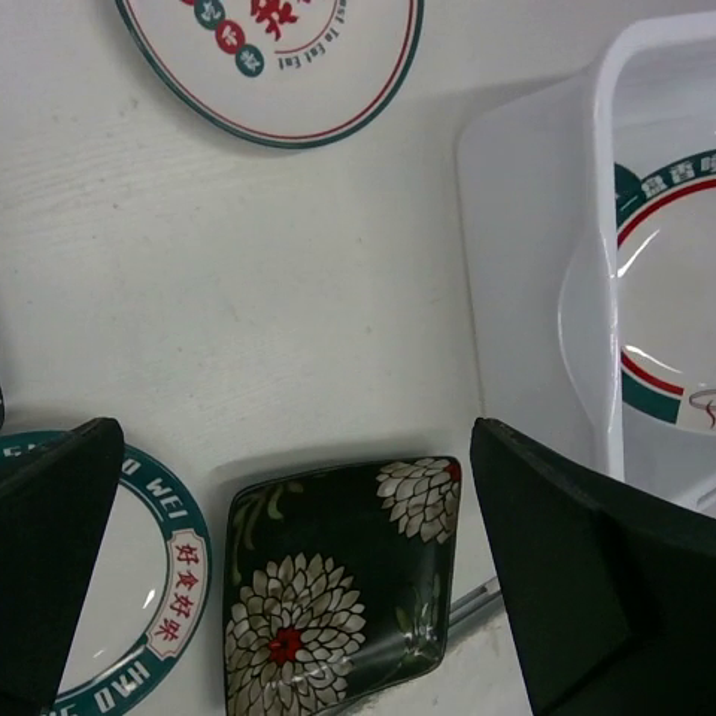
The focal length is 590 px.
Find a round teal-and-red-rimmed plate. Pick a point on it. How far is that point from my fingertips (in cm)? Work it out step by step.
Where the fingertips would meet: at (294, 429), depth ≈ 14.9 cm
Round teal-and-red-rimmed plate: at (706, 223), depth ≈ 42.1 cm
Forward = object depth - fingertip depth = 42.1 - 14.9 = 27.2 cm
Right of the fingertips ≈ 29.0 cm
Down from the fingertips ≈ -12.0 cm
Straight-line distance = sqrt(forward^2 + right^2 + down^2) = sqrt(27.2^2 + 29.0^2 + (-12.0)^2) = 41.5 cm
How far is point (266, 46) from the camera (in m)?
0.350
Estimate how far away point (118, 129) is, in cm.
32.0
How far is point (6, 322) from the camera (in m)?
0.311
